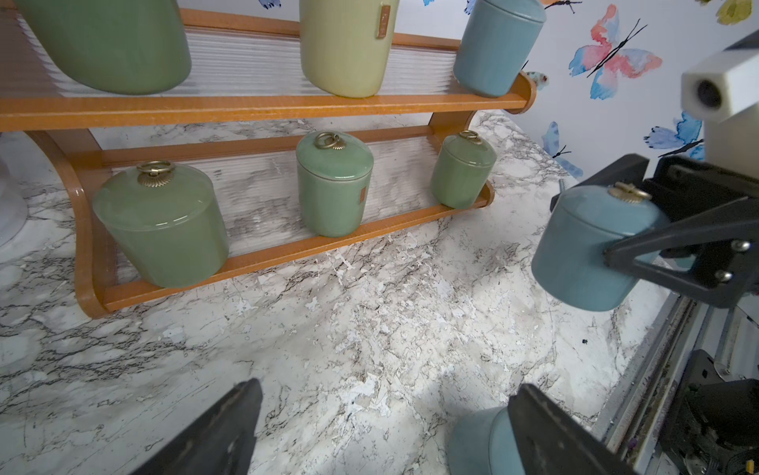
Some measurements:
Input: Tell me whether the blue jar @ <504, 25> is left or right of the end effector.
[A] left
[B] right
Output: B
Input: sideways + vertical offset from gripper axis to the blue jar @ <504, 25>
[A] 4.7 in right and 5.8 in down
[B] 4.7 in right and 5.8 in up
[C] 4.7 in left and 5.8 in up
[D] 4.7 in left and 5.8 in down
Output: B
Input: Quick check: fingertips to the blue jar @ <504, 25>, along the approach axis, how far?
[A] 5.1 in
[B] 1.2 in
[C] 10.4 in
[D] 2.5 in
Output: C
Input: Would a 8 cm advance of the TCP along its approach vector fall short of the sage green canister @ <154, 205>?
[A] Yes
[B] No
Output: A
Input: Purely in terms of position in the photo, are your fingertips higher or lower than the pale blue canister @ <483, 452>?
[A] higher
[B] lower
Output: A
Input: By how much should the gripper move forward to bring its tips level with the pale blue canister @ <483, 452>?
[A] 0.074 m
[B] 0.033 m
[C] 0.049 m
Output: C
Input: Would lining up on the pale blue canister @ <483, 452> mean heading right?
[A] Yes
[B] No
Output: A
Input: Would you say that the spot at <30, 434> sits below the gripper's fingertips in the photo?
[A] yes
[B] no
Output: A
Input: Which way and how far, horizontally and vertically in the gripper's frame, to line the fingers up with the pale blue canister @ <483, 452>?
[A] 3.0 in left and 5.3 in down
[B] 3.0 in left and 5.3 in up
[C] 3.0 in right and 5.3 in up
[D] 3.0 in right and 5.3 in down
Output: D
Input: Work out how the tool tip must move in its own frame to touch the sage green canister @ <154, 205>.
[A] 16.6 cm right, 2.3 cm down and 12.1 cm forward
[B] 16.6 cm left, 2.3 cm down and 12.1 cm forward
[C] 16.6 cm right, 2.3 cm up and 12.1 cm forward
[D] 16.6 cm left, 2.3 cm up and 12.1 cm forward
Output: D
